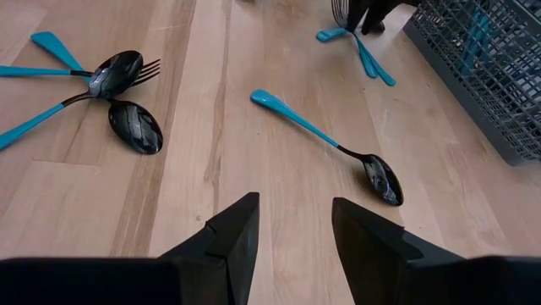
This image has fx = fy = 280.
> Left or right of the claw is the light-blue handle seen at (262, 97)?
Hmm, left.
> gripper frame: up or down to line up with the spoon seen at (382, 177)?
Move down.
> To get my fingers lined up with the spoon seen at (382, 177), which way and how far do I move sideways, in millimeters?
About 103 millimeters right, I think.
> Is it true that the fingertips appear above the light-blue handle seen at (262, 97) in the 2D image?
No.
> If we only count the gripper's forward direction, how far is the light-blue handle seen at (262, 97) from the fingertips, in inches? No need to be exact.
8 inches ahead.
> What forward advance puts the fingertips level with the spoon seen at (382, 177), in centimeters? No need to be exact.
The spoon seen at (382, 177) is 16 centimeters ahead.
